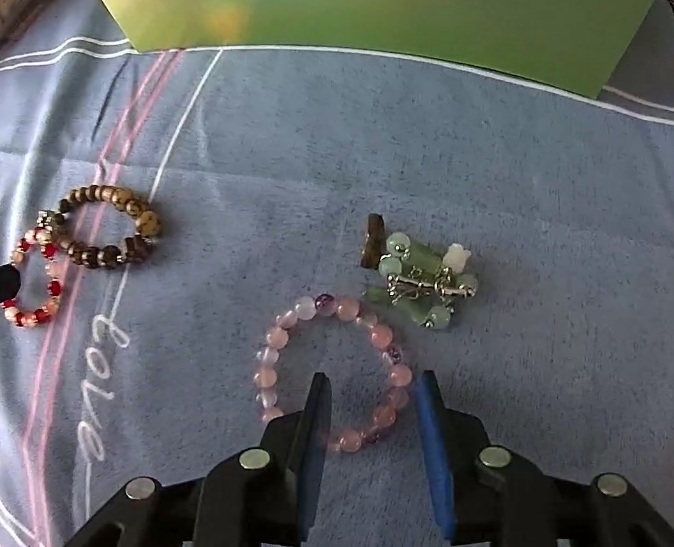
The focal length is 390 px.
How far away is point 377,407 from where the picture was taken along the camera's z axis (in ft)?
0.428

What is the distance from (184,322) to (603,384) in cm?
16.6

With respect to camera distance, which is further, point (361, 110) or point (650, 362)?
point (361, 110)

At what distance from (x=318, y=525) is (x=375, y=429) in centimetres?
4.3

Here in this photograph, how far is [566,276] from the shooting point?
0.438 ft

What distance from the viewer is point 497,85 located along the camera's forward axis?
0.532ft

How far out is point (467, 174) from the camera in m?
0.151

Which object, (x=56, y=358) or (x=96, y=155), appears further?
(x=96, y=155)

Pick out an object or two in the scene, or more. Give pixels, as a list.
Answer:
- pink bead bracelet [347, 309]

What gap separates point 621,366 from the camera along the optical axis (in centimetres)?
12.0

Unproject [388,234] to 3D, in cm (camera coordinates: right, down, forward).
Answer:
(1.9, -1.5, 14.7)

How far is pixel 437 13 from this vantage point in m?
0.142

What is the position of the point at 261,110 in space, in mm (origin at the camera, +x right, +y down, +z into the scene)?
(-37, -77, 174)

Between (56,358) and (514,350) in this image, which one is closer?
(514,350)

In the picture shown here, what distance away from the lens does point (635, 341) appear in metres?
0.121

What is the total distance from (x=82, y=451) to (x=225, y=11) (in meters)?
0.224

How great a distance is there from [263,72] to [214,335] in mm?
132

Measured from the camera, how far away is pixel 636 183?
0.139 meters
